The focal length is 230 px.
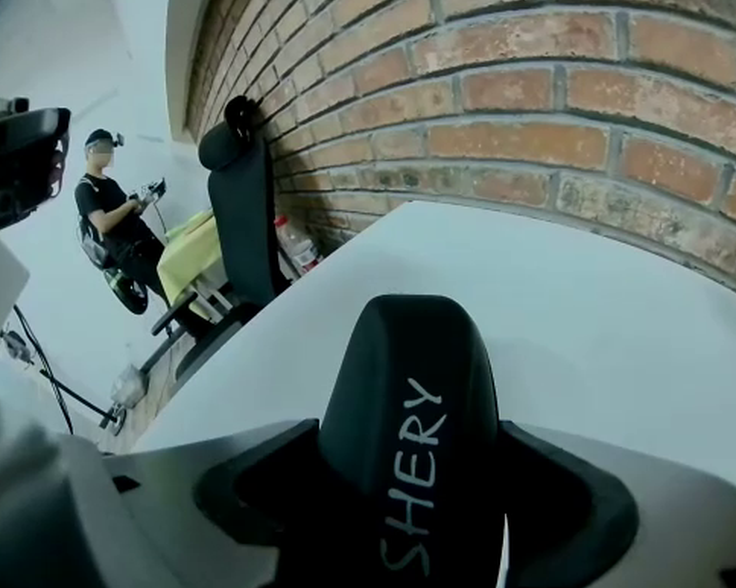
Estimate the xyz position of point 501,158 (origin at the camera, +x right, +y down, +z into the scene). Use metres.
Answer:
(0.159, -0.174, 0.238)

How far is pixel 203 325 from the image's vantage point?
941 mm

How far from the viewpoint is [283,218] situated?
1.853 ft

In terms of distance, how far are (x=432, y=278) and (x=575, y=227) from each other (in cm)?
19.6

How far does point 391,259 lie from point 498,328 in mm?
159

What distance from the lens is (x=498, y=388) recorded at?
0.442 ft

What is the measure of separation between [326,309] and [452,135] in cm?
27.9

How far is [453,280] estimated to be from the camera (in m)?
0.223

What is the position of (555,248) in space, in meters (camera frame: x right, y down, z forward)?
(0.204, -0.055, 0.202)

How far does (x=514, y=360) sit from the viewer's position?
0.468 ft

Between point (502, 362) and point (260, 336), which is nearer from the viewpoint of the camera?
point (502, 362)

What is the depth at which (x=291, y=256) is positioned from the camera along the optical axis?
2.076 feet

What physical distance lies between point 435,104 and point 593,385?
35.6 cm

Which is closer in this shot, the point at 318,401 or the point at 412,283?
the point at 318,401

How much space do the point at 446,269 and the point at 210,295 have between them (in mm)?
2180

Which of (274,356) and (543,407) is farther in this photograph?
(274,356)

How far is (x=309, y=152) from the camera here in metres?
0.540

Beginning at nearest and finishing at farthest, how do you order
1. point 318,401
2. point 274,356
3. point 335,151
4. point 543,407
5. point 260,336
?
point 543,407
point 318,401
point 274,356
point 260,336
point 335,151

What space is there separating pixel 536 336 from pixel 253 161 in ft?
2.337

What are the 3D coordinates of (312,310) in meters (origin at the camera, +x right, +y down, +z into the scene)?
(-0.064, 0.019, 0.265)

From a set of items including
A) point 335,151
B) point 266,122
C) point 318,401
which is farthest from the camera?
point 266,122

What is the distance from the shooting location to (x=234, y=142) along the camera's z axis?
1.807ft

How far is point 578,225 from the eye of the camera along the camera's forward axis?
0.676 feet
